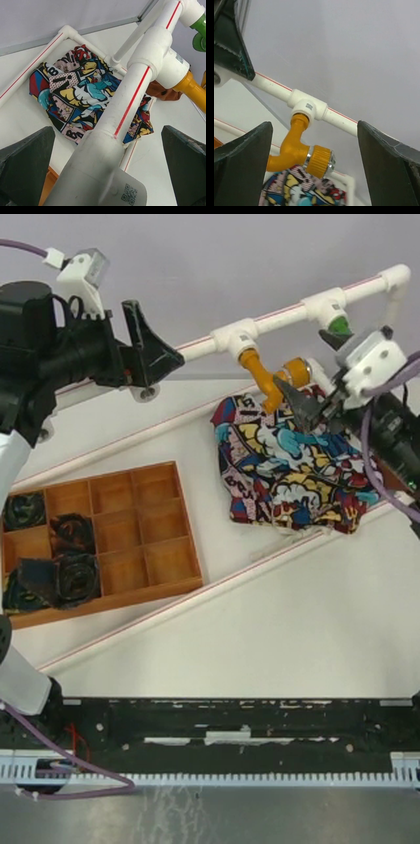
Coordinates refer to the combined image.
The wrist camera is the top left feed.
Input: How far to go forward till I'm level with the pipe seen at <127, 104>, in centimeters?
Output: 2.1 centimeters
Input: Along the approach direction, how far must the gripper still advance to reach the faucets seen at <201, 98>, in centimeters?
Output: 6.6 centimeters
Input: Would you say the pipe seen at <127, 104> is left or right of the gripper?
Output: Right
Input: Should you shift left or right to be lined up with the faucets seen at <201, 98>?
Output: Right
